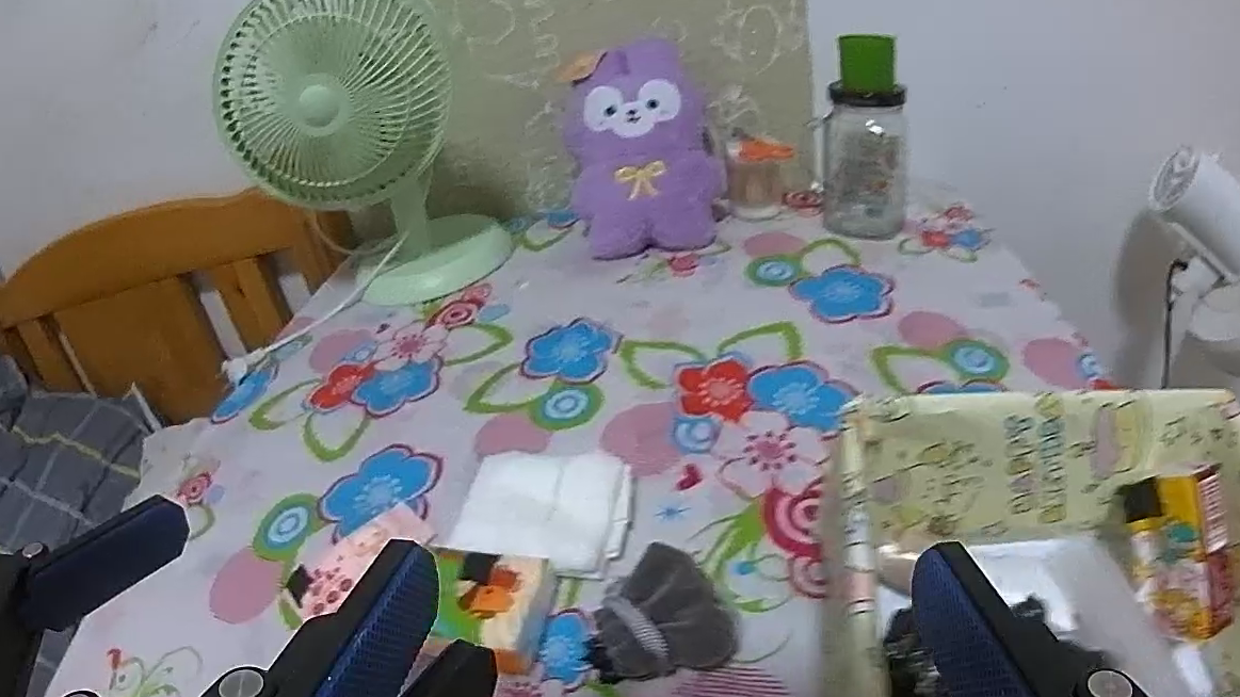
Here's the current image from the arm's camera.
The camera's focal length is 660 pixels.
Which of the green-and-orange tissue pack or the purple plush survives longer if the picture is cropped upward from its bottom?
the purple plush
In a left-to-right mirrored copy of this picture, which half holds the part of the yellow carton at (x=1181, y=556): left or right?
left
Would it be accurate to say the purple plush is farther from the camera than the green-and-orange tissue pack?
yes
